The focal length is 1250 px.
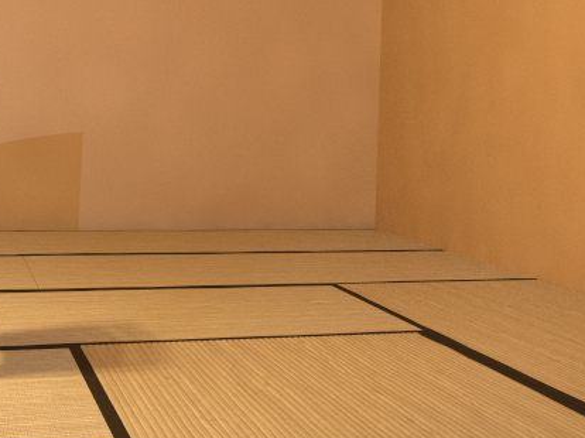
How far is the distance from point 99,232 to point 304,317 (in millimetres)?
2548

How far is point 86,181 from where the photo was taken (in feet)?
20.4

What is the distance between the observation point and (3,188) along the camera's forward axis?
6118 mm

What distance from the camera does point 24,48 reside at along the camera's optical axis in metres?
6.08

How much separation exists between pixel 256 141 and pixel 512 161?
1.80 meters

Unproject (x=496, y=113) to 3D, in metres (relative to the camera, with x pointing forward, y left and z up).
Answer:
(5.10, -0.84, 0.43)

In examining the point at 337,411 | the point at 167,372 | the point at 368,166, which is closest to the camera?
the point at 337,411

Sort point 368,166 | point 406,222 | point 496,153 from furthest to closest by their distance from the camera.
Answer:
point 368,166, point 406,222, point 496,153

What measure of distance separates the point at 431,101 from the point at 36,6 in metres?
1.92

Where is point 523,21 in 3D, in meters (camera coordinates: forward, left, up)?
(4.85, -0.91, 0.78)

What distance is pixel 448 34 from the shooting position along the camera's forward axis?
18.4 feet

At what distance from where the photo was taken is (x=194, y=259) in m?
5.17

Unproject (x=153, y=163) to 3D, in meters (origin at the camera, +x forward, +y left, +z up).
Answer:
(6.29, 0.68, 0.28)

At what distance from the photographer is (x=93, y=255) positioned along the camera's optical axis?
5247 mm

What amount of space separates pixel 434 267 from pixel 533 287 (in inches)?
23.9

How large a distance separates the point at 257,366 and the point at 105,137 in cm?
332

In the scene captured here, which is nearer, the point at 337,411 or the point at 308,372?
the point at 337,411

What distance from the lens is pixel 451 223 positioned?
18.3ft

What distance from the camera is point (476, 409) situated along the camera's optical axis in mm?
2664

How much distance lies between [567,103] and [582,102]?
0.39 feet

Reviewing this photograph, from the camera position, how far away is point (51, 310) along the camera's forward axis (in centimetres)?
387

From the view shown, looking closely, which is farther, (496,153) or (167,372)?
(496,153)

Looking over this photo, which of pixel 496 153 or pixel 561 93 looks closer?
pixel 561 93
